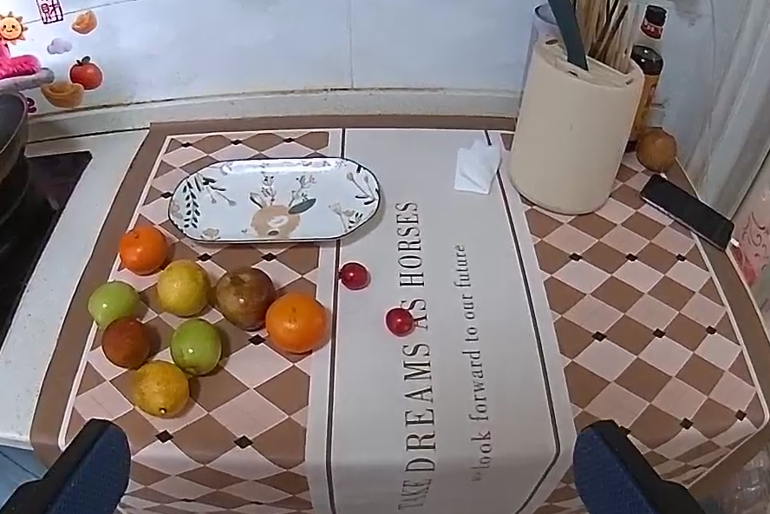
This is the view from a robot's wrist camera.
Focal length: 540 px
Q: Would the orange at 294,321 go between two walls 3.1 centimeters apart? Return a boolean.
A: false
Q: what is distance of the cream utensil holder at 573,113 to the camera
Report lengths in centimeters.
A: ~57.7 centimeters
Q: Is the phone at 708,223 farther from the camera than the orange at 294,321, or is it the other way around?
A: the phone
